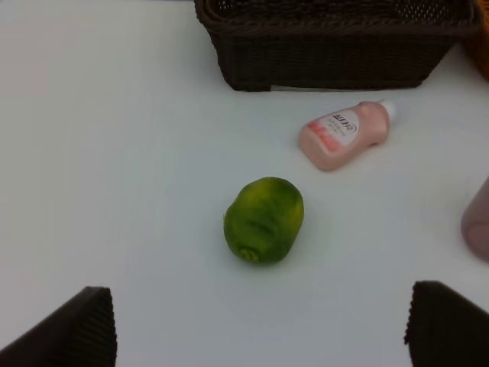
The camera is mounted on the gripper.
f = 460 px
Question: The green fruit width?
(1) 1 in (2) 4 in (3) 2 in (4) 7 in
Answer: 3

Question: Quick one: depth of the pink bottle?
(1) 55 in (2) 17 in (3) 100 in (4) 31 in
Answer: 2

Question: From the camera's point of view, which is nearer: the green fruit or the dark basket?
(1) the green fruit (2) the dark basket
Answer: 1

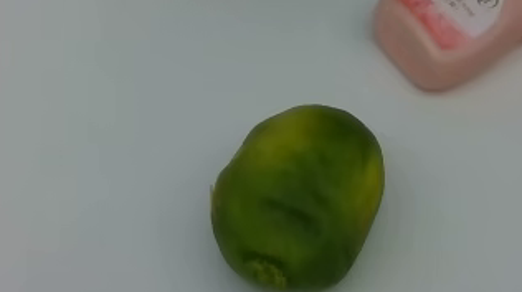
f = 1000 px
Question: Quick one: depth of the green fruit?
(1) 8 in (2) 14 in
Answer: 2

